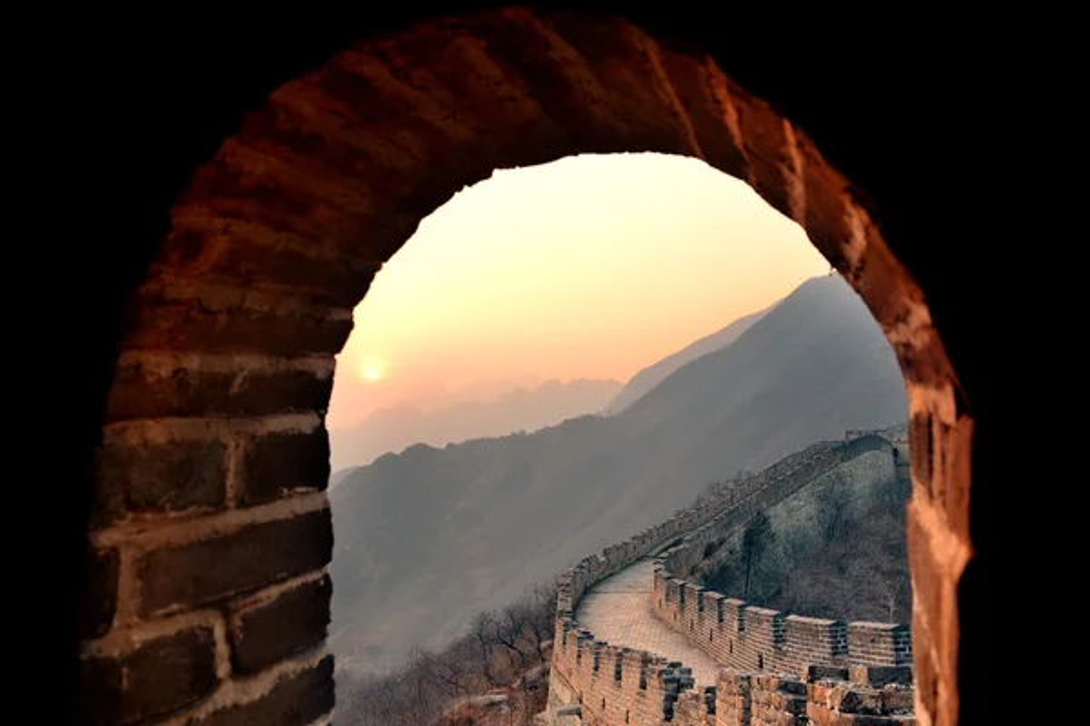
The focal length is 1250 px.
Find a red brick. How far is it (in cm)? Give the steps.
Pixel: (215, 392)
Endpoints: (109, 396), (331, 391)
Apparent span = sqrt((331 - 109)**2 + (396 - 391)**2) = 222 px
Actual span ~ 34.0 cm
Depth = focal length * actual span / apparent span = 1250 * 34.0 / 222 = 191.4 cm
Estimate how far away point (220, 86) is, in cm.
183.1
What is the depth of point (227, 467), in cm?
191.8
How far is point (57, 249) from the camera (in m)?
1.837
